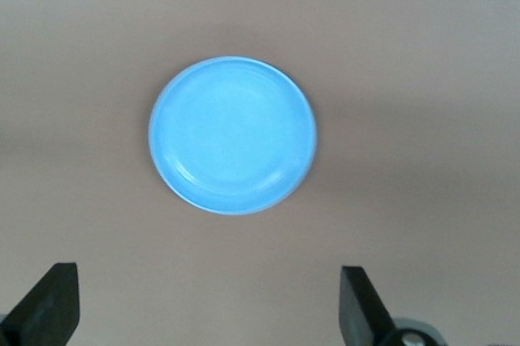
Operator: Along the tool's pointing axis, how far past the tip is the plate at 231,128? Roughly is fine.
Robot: It's 39 cm.
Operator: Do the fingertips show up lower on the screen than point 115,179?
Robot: Yes.
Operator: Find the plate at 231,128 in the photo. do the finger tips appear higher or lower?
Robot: The finger tips are lower in the photo.
